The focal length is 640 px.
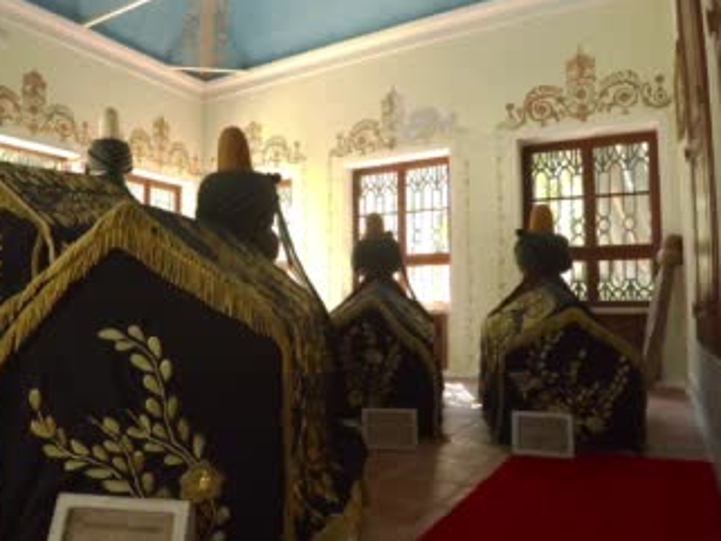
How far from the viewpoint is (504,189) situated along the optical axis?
24.5ft

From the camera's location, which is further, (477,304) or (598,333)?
(477,304)

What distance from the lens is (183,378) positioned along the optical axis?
1.31m

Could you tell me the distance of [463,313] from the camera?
756 centimetres

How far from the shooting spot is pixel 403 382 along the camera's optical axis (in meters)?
3.55

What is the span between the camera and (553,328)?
11.0ft

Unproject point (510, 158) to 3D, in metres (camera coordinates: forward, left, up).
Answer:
(7.48, -1.57, 1.22)

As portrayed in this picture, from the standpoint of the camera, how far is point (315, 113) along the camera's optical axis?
28.3 feet

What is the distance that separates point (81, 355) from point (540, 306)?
2681 millimetres

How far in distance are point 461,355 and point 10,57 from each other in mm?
6057

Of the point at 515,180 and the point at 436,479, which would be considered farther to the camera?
the point at 515,180

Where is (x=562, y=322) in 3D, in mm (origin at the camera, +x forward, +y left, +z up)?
(3322, -940, -255)

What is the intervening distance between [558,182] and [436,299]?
1.83 metres

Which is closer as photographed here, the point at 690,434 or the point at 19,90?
the point at 690,434

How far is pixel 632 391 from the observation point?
3.38 m

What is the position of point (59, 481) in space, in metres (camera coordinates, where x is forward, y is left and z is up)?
(1.25, 0.64, -0.45)

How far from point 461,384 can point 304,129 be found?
4.05 metres

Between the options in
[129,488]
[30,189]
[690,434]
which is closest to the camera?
[129,488]

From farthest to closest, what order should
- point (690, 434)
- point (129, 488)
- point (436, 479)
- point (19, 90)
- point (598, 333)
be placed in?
point (19, 90) > point (690, 434) > point (598, 333) > point (436, 479) > point (129, 488)

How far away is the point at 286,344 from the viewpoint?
1.31 m

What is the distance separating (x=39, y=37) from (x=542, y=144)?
19.1 ft

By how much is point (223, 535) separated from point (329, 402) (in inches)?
32.1

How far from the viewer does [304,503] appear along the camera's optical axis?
1486mm
